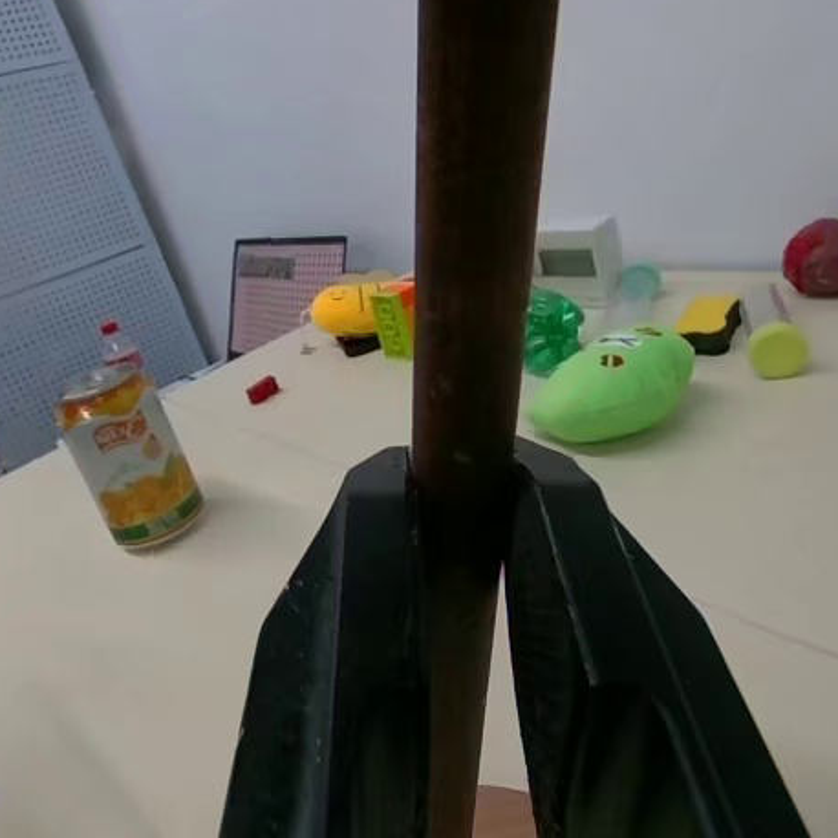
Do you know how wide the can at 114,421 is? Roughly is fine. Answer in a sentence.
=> It measures about 62 millimeters.
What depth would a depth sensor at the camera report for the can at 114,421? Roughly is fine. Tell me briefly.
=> Estimated at 448 millimeters.
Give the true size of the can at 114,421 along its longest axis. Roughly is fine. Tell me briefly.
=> 118 millimeters end to end.
